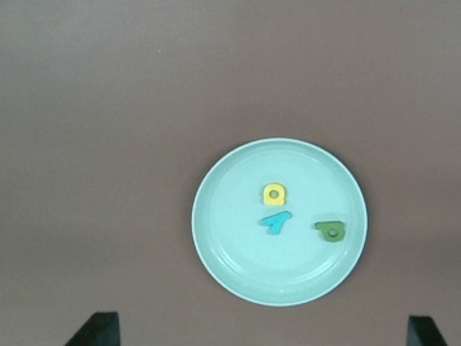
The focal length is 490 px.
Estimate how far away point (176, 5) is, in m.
0.539
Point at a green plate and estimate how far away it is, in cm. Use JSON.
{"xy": [224, 267], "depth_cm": 57.6}
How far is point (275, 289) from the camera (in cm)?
57.9
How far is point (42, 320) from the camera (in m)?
0.602
